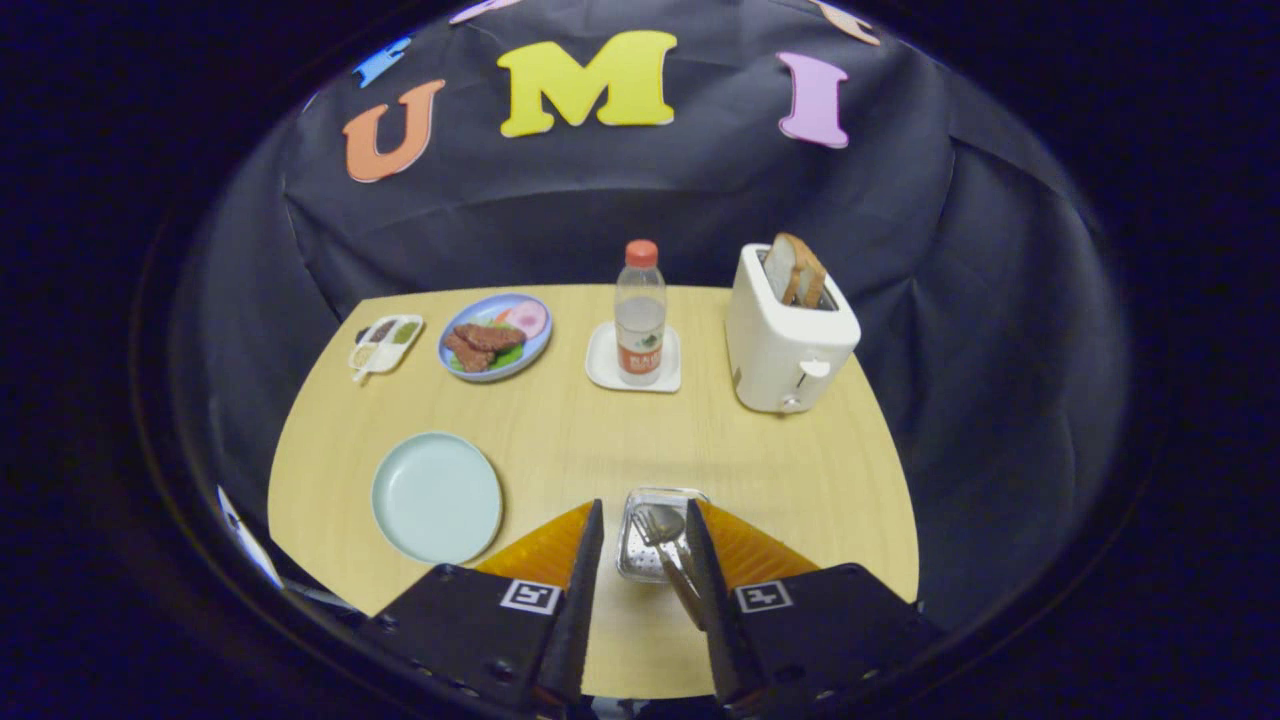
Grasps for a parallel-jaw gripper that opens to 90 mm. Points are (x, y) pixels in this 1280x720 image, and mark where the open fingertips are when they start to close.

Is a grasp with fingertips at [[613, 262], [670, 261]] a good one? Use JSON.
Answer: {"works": true}

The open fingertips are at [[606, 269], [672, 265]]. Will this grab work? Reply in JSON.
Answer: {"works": true}

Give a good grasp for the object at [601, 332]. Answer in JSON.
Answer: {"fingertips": [[609, 279], [660, 255]]}

